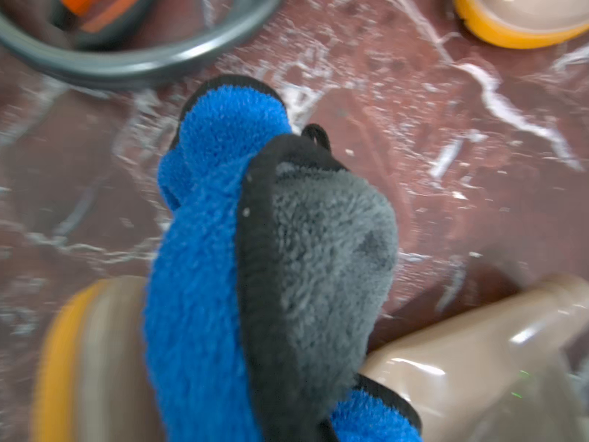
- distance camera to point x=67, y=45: 6.3 in
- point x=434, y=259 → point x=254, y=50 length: 7.5 in
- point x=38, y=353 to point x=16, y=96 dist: 6.6 in
